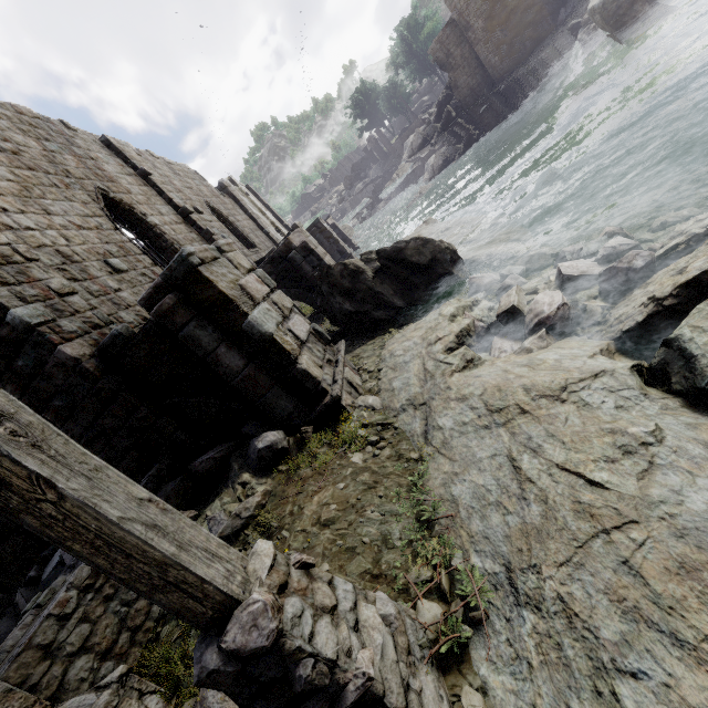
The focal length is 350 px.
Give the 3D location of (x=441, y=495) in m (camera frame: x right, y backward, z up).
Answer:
(0.93, -3.76, -1.50)

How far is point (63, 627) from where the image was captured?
3.25m

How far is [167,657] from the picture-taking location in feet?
10.8

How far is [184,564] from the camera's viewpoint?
5.93 ft

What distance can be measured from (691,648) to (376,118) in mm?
90726

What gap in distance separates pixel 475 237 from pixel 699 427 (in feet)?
31.3

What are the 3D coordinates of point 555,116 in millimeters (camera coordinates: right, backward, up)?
(9375, -16438, 11018)

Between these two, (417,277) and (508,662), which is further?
(417,277)

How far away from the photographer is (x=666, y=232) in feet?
19.6

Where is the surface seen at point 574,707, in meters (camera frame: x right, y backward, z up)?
(1.23, -1.97, -1.96)

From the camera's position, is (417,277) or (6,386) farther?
(417,277)

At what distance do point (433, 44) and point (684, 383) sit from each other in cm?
4339

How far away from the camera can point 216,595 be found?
188 centimetres

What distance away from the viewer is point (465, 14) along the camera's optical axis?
2947 cm

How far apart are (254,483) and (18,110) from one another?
11843 mm

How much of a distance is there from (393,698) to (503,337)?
507 centimetres

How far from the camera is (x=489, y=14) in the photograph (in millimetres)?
28328

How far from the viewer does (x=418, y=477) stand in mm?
4199

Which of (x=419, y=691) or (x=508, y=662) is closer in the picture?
(x=419, y=691)

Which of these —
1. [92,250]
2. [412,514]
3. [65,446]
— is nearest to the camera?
[65,446]

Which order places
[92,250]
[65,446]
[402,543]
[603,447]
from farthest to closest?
[92,250]
[402,543]
[603,447]
[65,446]

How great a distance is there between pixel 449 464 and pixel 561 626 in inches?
72.2

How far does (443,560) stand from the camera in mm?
3195
